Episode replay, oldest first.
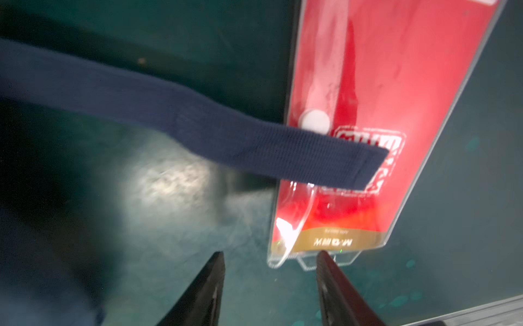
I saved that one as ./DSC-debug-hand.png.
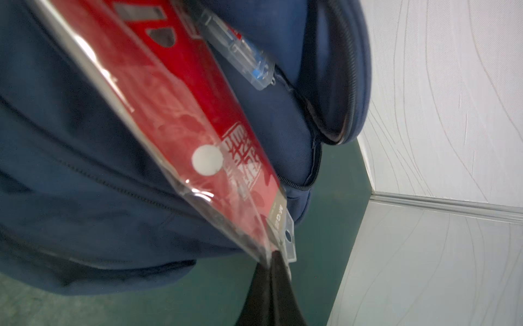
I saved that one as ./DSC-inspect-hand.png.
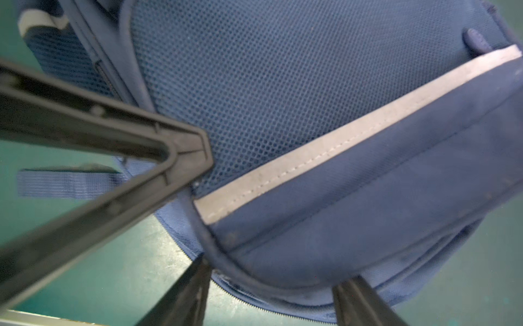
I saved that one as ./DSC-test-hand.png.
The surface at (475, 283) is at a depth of twenty-five centimetres.
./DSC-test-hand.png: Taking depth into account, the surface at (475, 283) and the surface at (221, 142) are thirty-eight centimetres apart.
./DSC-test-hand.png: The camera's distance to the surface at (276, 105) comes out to eight centimetres.
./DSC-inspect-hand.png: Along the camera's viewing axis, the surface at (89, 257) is twelve centimetres out.
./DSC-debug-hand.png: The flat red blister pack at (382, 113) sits eight centimetres from the camera.
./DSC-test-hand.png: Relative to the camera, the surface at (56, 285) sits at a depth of nineteen centimetres.
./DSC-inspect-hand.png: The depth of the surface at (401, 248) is fifty-eight centimetres.
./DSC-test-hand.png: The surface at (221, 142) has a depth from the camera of seven centimetres.
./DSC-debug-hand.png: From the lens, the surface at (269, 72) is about seven centimetres away.
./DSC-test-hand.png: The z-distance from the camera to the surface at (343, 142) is eight centimetres.
